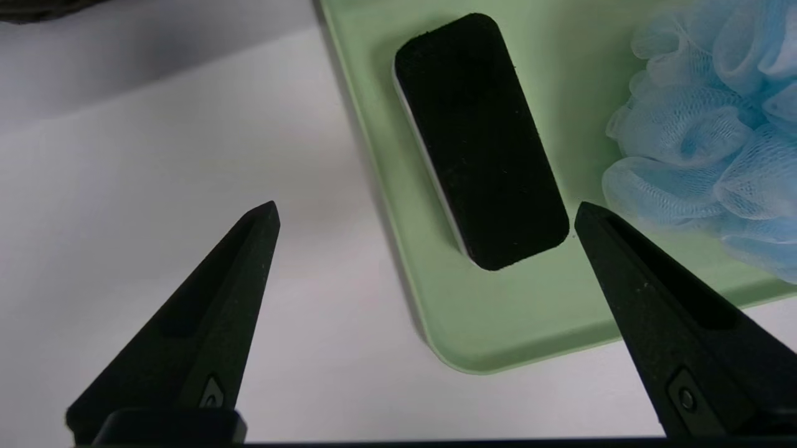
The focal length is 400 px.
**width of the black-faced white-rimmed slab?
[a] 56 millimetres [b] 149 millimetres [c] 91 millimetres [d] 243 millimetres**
[a] 56 millimetres

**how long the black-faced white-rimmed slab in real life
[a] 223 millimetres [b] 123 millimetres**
[b] 123 millimetres

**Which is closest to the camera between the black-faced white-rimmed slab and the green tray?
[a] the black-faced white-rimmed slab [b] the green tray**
[a] the black-faced white-rimmed slab

